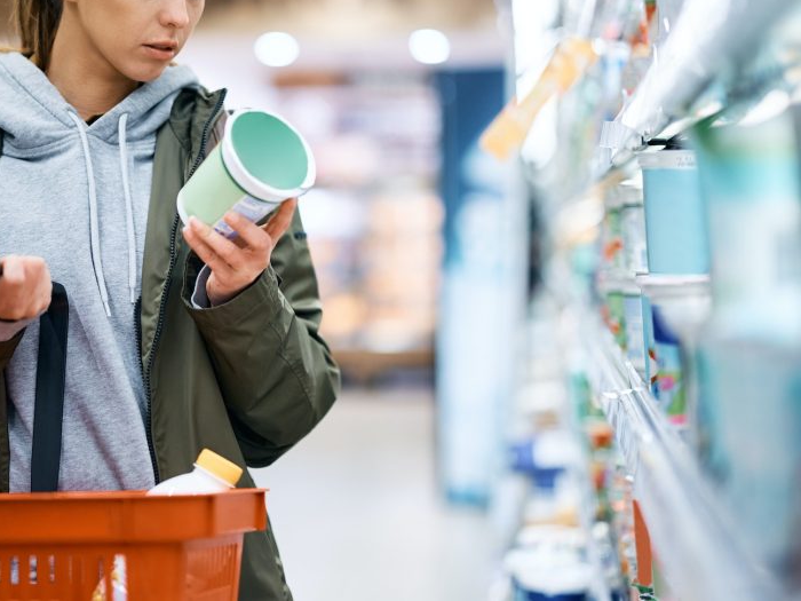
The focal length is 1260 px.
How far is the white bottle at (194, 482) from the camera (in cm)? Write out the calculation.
Edges: (152, 487), (238, 482)
Real span ≈ 8.7 cm
Span in pixels = √((238 - 152)² + (487 - 482)²) = 86 px
Distance = focal length · real span / span in pixels = 1260 · 8.7 / 86 = 127.5 cm
